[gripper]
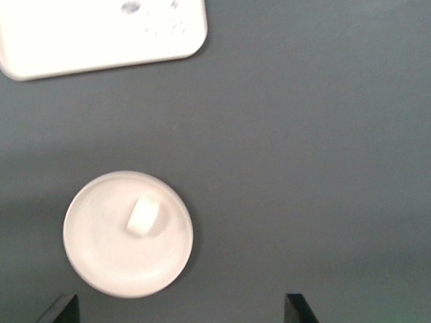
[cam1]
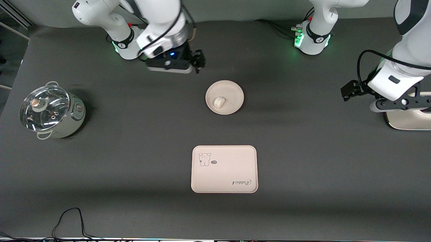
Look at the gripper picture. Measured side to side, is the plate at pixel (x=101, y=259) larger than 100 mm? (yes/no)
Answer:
yes
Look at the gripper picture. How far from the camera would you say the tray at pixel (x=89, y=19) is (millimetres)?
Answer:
504 mm
